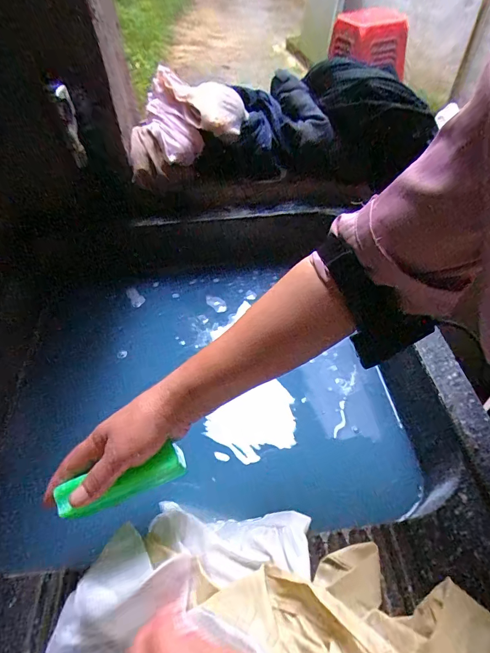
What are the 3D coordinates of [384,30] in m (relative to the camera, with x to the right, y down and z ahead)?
(0.771, -1.632, 2.065)

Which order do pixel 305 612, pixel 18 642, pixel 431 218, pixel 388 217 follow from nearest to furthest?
pixel 431 218 < pixel 388 217 < pixel 305 612 < pixel 18 642

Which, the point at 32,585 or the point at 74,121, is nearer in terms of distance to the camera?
the point at 32,585

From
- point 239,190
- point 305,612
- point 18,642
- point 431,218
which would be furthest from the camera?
point 239,190

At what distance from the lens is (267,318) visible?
1.029ft

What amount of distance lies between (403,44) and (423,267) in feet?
8.05

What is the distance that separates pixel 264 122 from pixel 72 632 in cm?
66.5

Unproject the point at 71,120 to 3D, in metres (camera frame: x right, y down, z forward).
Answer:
(-0.199, -0.236, 0.429)

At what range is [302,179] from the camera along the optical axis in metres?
0.60

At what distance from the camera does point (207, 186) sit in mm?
600

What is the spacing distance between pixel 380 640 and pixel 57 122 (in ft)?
1.74

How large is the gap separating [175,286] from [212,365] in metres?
0.34

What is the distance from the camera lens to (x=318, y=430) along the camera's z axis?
0.50m

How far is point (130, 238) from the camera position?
600mm

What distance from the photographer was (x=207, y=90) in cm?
57.5

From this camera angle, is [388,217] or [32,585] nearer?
[388,217]

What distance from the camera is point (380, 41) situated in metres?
2.05

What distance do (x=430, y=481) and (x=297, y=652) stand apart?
216 millimetres

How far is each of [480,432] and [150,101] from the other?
2.117ft

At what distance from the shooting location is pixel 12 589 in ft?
1.19

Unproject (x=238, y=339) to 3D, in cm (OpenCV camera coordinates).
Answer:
(-0.6, 1.1, 32.0)

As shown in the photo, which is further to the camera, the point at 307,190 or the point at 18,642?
the point at 307,190

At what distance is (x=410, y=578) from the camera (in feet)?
1.03
